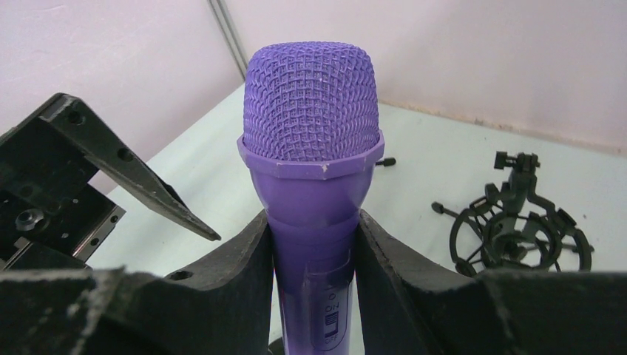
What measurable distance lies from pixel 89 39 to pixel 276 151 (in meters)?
0.777

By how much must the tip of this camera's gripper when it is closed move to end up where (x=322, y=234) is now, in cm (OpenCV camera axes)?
(0.2, 0.1, -4.4)

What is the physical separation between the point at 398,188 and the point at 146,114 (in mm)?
642

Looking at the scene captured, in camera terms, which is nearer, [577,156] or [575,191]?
[575,191]

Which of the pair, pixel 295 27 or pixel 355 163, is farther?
pixel 295 27

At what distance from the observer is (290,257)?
11.3cm

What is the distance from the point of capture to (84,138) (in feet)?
0.611

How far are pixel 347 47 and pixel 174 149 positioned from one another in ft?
2.560

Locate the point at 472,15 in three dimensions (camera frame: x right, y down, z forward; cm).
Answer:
(24.6, -25.5, 49.4)

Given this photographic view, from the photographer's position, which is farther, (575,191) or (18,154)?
(575,191)

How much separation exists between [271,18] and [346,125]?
30.34 inches

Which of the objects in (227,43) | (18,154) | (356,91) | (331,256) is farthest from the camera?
(227,43)

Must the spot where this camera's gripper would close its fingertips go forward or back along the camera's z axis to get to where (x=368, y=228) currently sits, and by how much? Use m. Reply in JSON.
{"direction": "back", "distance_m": 0.035}

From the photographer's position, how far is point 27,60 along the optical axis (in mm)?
590

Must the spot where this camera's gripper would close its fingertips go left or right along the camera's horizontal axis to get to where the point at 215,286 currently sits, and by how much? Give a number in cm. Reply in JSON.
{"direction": "left", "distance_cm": 1.9}

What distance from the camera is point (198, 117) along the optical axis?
909 mm

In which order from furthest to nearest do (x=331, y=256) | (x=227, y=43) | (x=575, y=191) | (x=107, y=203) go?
(x=227, y=43) > (x=575, y=191) > (x=107, y=203) > (x=331, y=256)

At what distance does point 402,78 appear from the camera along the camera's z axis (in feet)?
2.142

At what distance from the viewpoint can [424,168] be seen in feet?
1.826

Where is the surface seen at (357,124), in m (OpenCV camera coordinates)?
(0.012, -0.015, 0.091)

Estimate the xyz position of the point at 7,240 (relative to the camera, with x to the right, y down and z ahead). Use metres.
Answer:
(-0.183, 0.037, 0.187)

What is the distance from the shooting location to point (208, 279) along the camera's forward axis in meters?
0.069

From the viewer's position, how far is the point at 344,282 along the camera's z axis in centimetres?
12.3

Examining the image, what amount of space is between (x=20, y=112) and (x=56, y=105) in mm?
602

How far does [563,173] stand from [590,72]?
0.148m

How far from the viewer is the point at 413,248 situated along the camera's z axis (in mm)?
462

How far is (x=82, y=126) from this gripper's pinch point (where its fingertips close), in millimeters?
150
